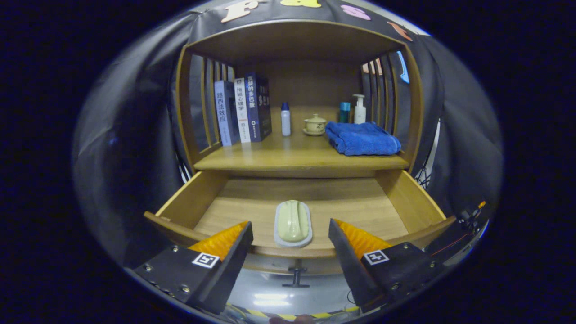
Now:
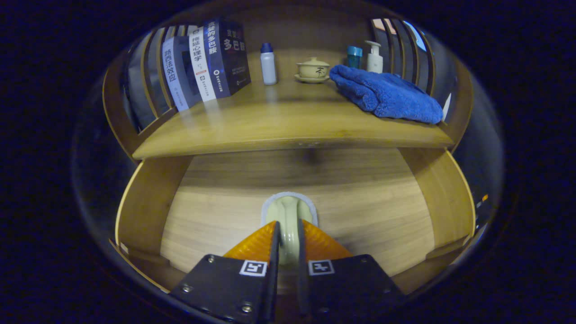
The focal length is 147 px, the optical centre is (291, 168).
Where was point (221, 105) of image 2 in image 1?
[253, 148]
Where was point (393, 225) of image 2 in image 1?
[366, 224]
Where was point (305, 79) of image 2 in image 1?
[310, 133]
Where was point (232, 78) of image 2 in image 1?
[262, 128]
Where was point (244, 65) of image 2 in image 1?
[269, 118]
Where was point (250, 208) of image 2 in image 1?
[269, 210]
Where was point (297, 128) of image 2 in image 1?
[300, 162]
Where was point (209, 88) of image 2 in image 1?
[247, 133]
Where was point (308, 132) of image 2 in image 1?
[305, 164]
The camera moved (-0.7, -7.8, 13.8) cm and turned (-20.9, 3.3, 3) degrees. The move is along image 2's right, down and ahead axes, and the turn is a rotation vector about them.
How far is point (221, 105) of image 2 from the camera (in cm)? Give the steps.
Same point in image 1: (253, 148)
Lens distortion: too large to triangulate
Depth ≈ 21.9 cm
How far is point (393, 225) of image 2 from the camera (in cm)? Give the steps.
Same point in image 1: (366, 224)
Lens distortion: too large to triangulate
Depth ≈ 17.2 cm
